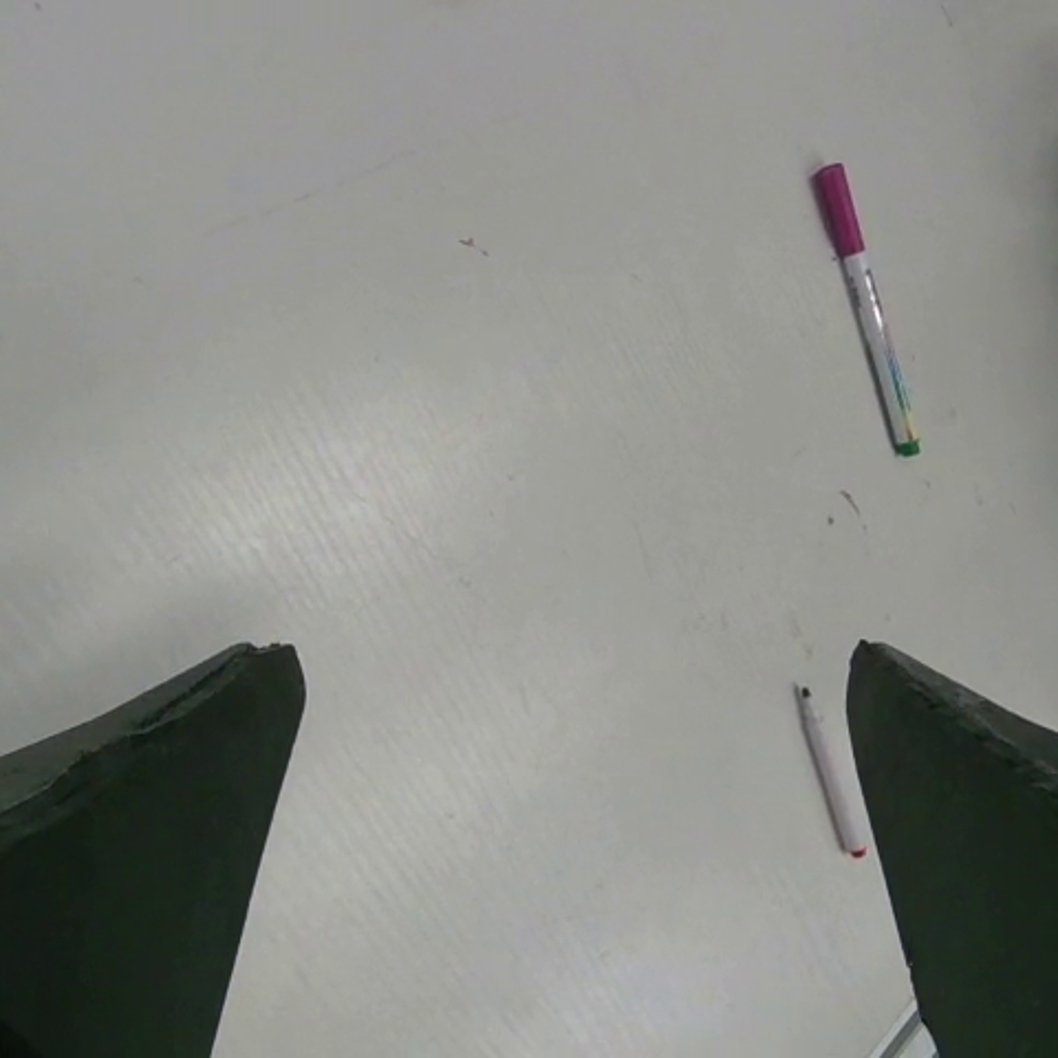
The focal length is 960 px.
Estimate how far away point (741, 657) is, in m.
0.41
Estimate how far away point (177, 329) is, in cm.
29.0
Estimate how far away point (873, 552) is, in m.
0.45
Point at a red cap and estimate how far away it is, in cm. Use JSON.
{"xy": [832, 177], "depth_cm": 42.9}
